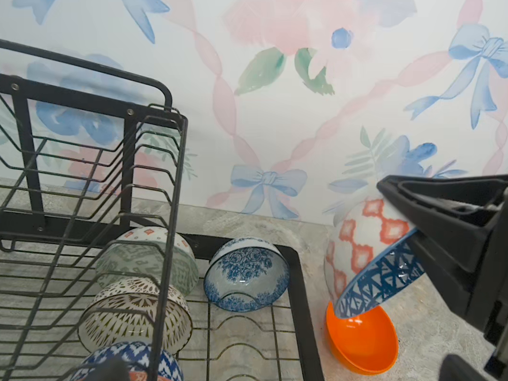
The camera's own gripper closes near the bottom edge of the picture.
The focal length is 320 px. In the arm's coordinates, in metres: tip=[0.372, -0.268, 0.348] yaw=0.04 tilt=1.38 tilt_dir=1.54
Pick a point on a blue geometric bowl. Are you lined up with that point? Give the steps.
Blue geometric bowl: at (134, 353)
Going straight down, the gripper lands: below the image
Error right in the image ≈ -0.059 m
Error up in the image ≈ 0.099 m
Image right, in the arm's axes = (cos(yaw), sin(yaw)) = (cos(0.04), sin(0.04)) = (0.999, 0.040)
Image up, in the arm's axes = (-sin(yaw), cos(yaw)) = (-0.040, 0.999)
Move = error right · image right + error up · image up = -0.059 · (0.999, 0.040) + 0.099 · (-0.040, 0.999) = (-0.063, 0.097) m
Goal = tip + move = (0.372, -0.268) + (-0.063, 0.097) = (0.309, -0.171) m
Length of the move = √((-0.063)² + 0.097²) = 0.116 m
Lined up (within 0.02 m)? 0.116 ≥ 0.02, so no
